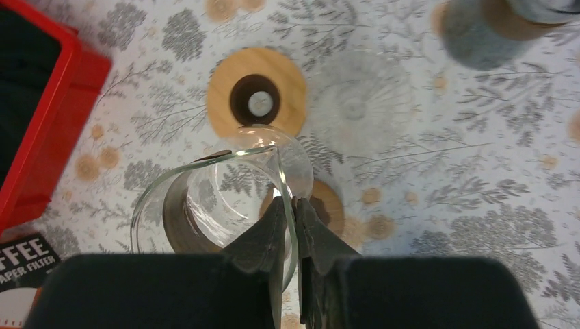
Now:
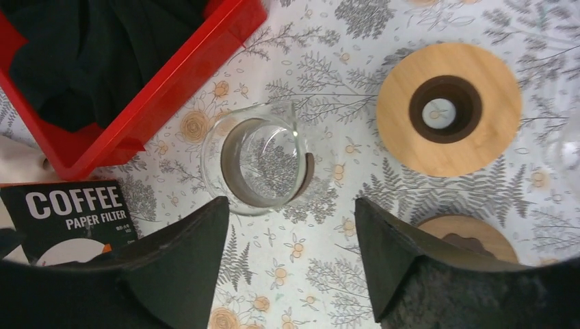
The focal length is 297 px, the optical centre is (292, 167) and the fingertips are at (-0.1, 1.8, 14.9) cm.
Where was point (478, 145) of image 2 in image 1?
[285, 122]
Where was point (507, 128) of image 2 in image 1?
[301, 103]
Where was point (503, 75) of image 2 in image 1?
[285, 65]
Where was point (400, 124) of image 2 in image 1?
[228, 122]
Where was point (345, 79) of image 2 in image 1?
[186, 97]
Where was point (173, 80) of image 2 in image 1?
[43, 134]
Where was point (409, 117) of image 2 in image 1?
[232, 115]
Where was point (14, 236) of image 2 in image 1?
out of view
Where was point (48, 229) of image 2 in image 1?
out of view
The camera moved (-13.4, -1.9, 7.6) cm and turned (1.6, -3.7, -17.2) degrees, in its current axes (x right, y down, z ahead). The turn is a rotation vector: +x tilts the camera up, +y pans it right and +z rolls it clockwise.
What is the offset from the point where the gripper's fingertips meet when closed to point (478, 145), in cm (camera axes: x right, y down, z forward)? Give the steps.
Same point in image 1: (285, 122)
Lens distortion: small
Corrected for the turn = (285, 122) rotated by (-1.6, 3.7, 17.2) degrees = (316, 133)
Parallax in x = 316 - 478 = -162 px
Pixels from centre = 316 - 292 = 24 px
Depth = (focal length * move right - pixels from centre * move ahead) / parallax = (297 * (-13.4) - 24 * 7.6) / (-162) = (-3979.8 - 182.4) / (-162) = -4162.2 / (-162) = 25.7 cm
Right of the camera = (x - centre x) * depth / focal length = (478 - 292) * 25.7 / 297 = 16.1 cm
Down from the camera = (y - centre y) * depth / focal length = (145 - 167) * 25.7 / 297 = -1.9 cm
Offset = (right, down, depth) - fingertips = (16.1, -1.9, 25.7) - (-0.1, 1.8, 14.9) = (16.2, -3.7, 10.8) cm
Would closing now pinch that exact spot? no
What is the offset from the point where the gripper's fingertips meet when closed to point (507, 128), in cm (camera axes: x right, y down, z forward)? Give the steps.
Same point in image 1: (301, 103)
Lens distortion: small
Corrected for the turn = (301, 103) rotated by (-1.6, 3.7, 17.2) degrees = (337, 120)
Parallax in x = 337 - 507 = -170 px
Pixels from centre = 337 - 292 = 45 px
Depth = (focal length * move right - pixels from centre * move ahead) / parallax = (297 * (-13.4) - 45 * 7.6) / (-170) = (-3979.8 - 342) / (-170) = -4321.8 / (-170) = 25.4 cm
Right of the camera ≈ 18.7 cm
Down from the camera ≈ -3.4 cm
Offset = (right, down, depth) - fingertips = (18.7, -3.4, 25.4) - (-0.1, 1.8, 14.9) = (18.8, -5.2, 10.5) cm
Would closing now pinch that exact spot? no
